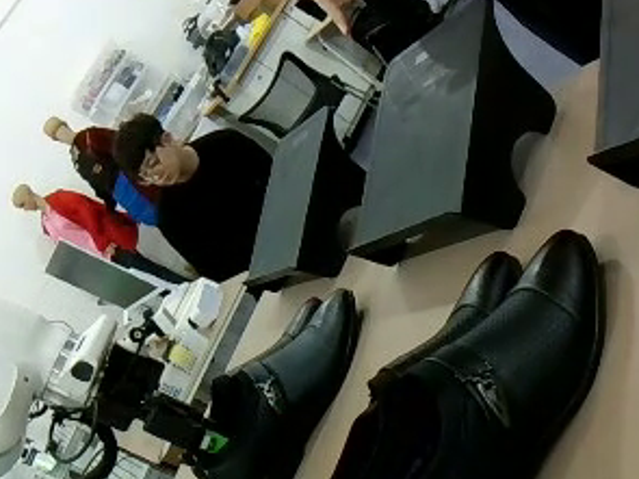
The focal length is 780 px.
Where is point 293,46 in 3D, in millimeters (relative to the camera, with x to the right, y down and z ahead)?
(-151, -1110, 4416)

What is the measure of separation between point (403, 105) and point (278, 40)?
3.650 meters

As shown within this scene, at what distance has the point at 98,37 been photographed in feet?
16.921

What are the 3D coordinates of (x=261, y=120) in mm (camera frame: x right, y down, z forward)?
(-356, -729, 4737)

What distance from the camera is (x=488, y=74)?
2.416 feet

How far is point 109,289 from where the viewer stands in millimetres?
2719

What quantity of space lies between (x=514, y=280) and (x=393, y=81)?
0.373 meters

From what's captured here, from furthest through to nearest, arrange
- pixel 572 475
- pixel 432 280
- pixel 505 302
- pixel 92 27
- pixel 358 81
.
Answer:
1. pixel 92 27
2. pixel 358 81
3. pixel 432 280
4. pixel 505 302
5. pixel 572 475

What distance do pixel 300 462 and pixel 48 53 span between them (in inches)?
188.39

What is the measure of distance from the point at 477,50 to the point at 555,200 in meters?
0.173

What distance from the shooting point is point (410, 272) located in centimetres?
86.7

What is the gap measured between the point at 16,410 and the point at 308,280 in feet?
1.625

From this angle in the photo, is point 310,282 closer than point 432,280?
No

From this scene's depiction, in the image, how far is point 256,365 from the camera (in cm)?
88.3

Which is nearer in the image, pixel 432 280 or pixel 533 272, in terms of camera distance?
pixel 533 272

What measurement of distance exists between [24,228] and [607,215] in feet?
15.628

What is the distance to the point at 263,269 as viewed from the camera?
3.745 feet

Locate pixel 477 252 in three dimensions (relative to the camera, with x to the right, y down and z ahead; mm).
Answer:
(153, 11, 748)

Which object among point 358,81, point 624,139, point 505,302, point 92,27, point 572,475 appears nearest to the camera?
point 572,475

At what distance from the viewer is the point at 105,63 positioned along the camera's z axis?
16.937ft

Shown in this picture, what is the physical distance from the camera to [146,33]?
17.438ft

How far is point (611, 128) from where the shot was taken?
1.722 feet
